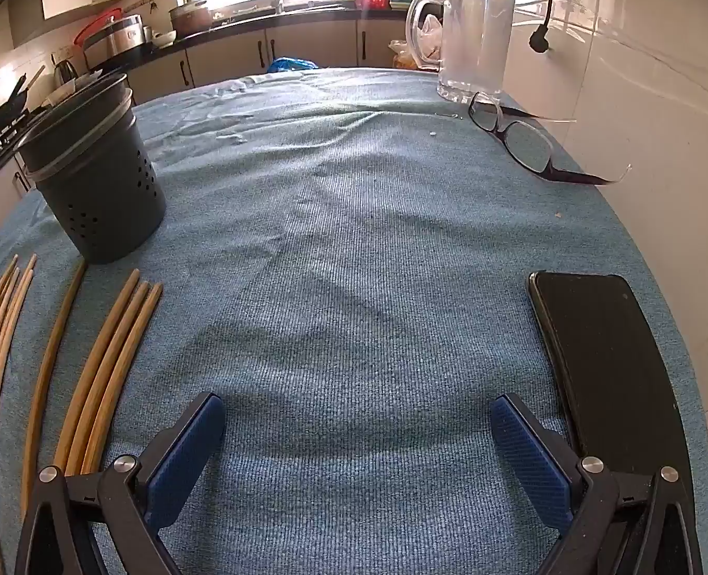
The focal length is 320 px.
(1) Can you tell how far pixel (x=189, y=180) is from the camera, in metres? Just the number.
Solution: 0.213
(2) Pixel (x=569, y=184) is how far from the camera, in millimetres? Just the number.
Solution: 208
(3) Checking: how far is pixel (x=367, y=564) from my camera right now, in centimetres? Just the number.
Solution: 7.4
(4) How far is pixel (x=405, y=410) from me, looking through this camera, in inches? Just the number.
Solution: 4.3
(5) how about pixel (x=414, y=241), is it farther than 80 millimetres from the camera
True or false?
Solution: True
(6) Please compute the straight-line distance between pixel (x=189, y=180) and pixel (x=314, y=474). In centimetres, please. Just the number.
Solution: 21.9
